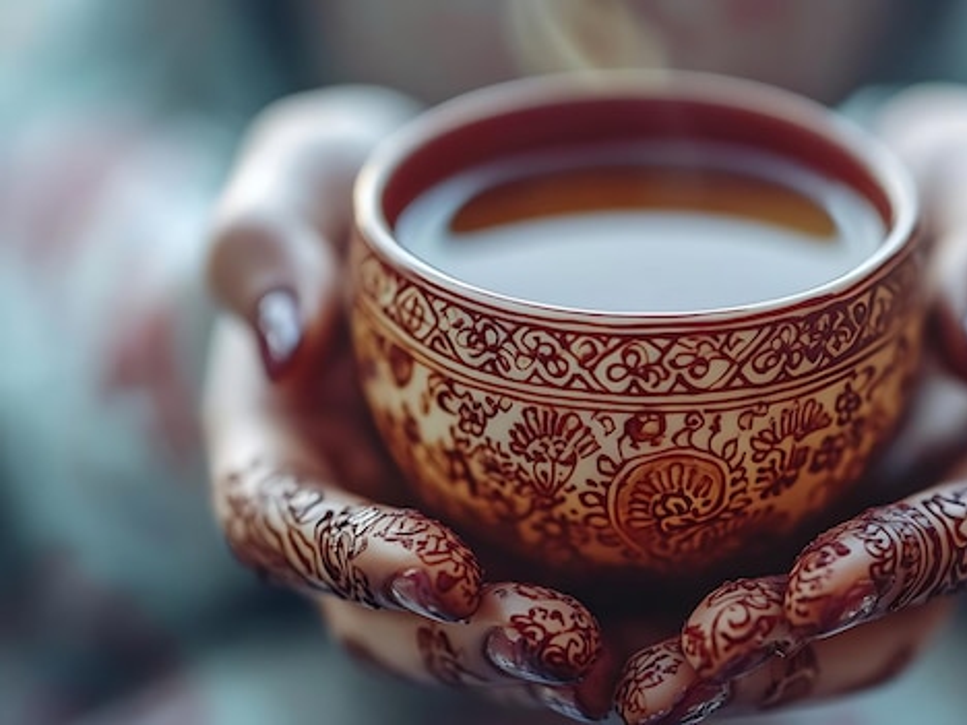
Say the depth of the ceramic cup at x=618, y=379. (in millimetres)
=> around 311 mm
For my depth test, please say which of the cup rim and the spot at pixel x=362, y=531 is the farther object.
=> the cup rim
How far is the spot at pixel x=691, y=354 from me, looking through this camera? (in millimetres)
=> around 310 mm
Range to the spot at pixel x=676, y=271? (in millimetres)
=> around 358 mm
What's the distance from my viewpoint to the spot at pixel x=525, y=158? (in millimetres)
=> around 380 mm
